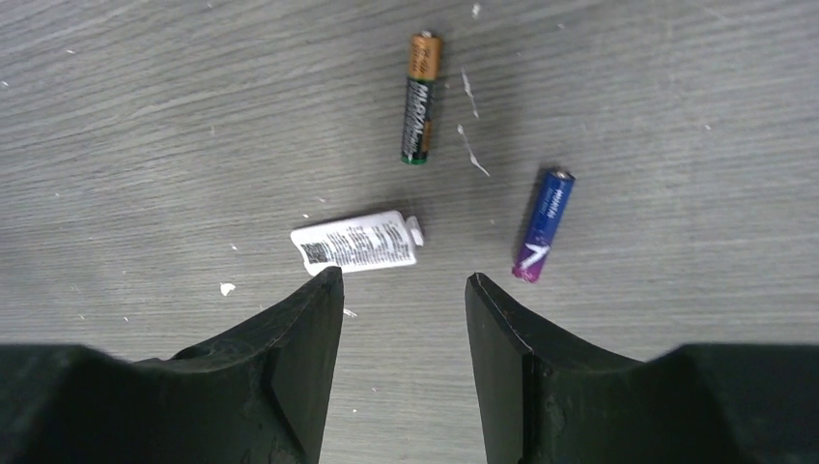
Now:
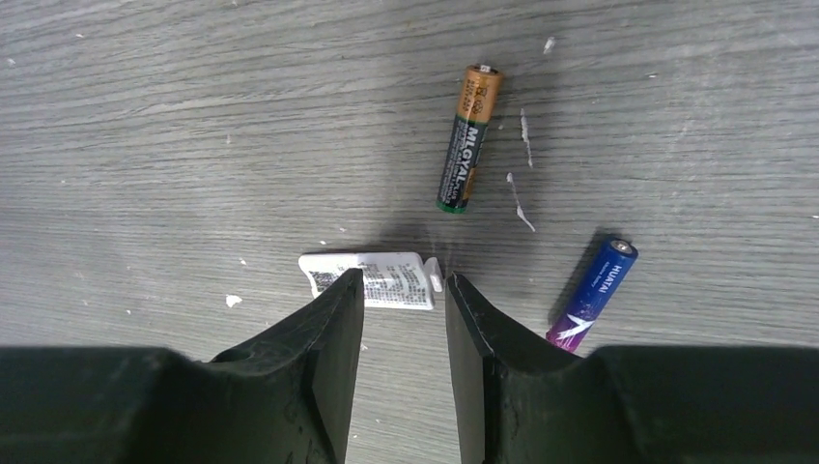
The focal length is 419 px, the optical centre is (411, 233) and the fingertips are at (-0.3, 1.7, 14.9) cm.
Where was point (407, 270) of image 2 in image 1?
[390, 228]
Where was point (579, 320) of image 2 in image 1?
[537, 247]
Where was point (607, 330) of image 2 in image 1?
[564, 258]
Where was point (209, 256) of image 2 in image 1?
[201, 247]
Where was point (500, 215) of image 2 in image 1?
[457, 164]
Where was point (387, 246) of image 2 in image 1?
[365, 210]
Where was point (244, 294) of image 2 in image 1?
[237, 280]
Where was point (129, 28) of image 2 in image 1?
[116, 39]
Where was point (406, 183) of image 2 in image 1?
[373, 148]
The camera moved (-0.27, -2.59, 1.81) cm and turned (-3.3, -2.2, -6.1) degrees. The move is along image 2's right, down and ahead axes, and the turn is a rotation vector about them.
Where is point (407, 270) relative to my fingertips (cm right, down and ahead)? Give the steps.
In image 1: (390, 228)
Lens distortion: small
Corrected for the turn = (390, 228) rotated by (3.3, 2.2, 6.1) degrees = (408, 203)
Disparity in y = 203 − 270 = -67 px
Pixels from centre = 203 − 233 = -30 px
Depth = (focal length × move down − pixels from centre × move ahead) / disparity = (419 × (-2.59) − (-30) × 1.81) / (-67) = (-1085.21 − (-54.3)) / (-67) = -1030.91 / (-67) = 15.4 cm
Right of the camera = (x − centre x) × depth / focal length = (407 − 411) × 15.4 / 419 = -0.1 cm
Down from the camera = (y − centre y) × depth / focal length = (270 − 233) × 15.4 / 419 = 1.4 cm
From the fingertips = (right, down, depth) − fingertips = (-0.1, 1.4, 15.4) − (-0.3, 1.7, 14.9) = (0.2, -0.3, 0.5) cm
Between the fingers? maybe
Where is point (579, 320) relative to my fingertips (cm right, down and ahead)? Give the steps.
In image 1: (537, 247)
Lens distortion: small
Corrected for the turn = (537, 247) rotated by (3.3, 2.2, 6.1) degrees = (554, 237)
Disparity in y = 237 − 320 = -83 px
Pixels from centre = 237 − 233 = 4 px
Depth = (focal length × move down − pixels from centre × move ahead) / disparity = (419 × (-2.59) − 4 × 1.81) / (-83) = (-1085.21 − 7.24) / (-83) = -1092.45 / (-83) = 13.2 cm
Right of the camera = (x − centre x) × depth / focal length = (579 − 411) × 13.2 / 419 = 5.3 cm
Down from the camera = (y − centre y) × depth / focal length = (320 − 233) × 13.2 / 419 = 2.7 cm
From the fingertips = (right, down, depth) − fingertips = (5.3, 2.7, 13.2) − (-0.3, 1.7, 14.9) = (5.6, 1.0, -1.7) cm
Between the fingers? no
